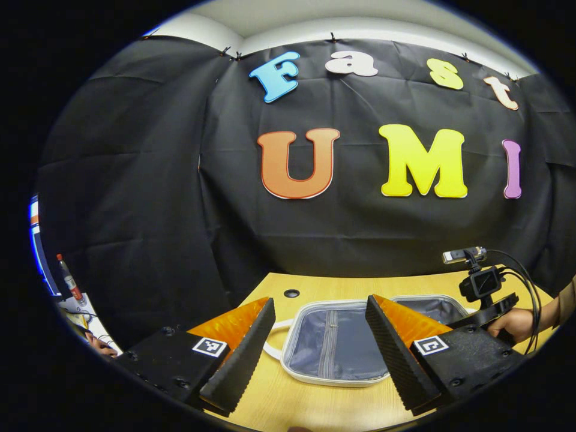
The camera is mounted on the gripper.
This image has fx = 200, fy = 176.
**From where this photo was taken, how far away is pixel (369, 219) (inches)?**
~23.7 inches.

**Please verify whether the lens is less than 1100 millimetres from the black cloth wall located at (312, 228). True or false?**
True.

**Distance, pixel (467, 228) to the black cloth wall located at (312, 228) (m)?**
~0.593 metres.

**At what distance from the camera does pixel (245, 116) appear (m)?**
~0.673 metres.

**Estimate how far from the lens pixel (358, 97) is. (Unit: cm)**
~54.9 centimetres.

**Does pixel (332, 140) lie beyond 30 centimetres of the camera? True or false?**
True.

